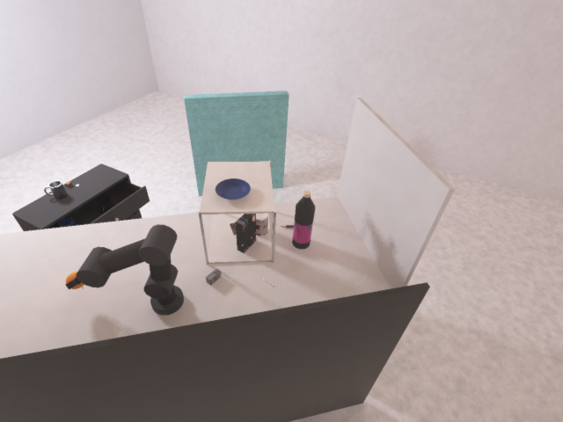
Query: Checking: how far is the plate at (232, 188) from the surface at (160, 232)?
Result: 0.41 m
Query: In terms of distance to the camera, which is greater: the plate at (232, 188) or the surface at (160, 232)?
Result: the plate at (232, 188)
Query: I'd like the distance from the camera to the bottle at (303, 221).
Result: 1.45 m
Query: How far apart are the box at (245, 231) and the surface at (131, 274) in real space, point to point?
Result: 0.53 m
Query: The box at (245, 231) and the surface at (462, 376): how much farther off is the second one?
Result: 0.63 m
Query: What depth would a depth sensor at the camera report for the can at (261, 224)?
Result: 1.55 m
